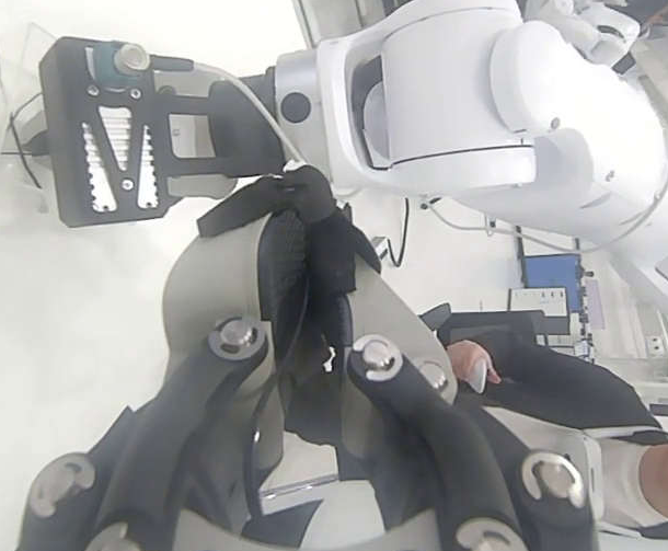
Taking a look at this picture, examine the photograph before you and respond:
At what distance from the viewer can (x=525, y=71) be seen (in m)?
0.213

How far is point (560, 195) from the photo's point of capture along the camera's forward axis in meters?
0.270

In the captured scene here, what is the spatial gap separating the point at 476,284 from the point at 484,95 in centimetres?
405.3

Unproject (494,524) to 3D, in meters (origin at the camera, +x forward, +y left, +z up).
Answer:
(0.069, -0.021, -0.032)

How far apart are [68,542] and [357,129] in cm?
21.6

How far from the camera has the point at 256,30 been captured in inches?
20.62

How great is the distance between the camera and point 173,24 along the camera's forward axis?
0.407m

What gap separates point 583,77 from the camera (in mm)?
231

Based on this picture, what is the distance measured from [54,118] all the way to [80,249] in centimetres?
17.7

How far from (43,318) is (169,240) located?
11.9cm

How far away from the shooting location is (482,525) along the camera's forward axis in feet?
0.225

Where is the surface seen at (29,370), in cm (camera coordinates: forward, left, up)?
(29.2, 18.2, -5.4)

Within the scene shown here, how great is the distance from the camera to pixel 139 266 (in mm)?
369

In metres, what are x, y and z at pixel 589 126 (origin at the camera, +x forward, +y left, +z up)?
(0.237, -0.125, 0.075)

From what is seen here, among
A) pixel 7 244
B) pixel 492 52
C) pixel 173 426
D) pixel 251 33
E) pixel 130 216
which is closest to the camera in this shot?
pixel 173 426

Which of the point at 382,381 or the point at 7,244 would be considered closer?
the point at 382,381

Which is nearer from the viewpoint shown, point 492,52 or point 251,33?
point 492,52

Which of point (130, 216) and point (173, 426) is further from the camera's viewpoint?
point (130, 216)

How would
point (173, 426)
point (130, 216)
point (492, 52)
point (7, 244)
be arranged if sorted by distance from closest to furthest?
point (173, 426) < point (130, 216) < point (492, 52) < point (7, 244)

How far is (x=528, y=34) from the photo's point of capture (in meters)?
0.214

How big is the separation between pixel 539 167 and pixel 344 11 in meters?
2.480

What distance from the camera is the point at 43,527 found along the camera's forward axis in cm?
7.3

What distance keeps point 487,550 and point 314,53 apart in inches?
8.98
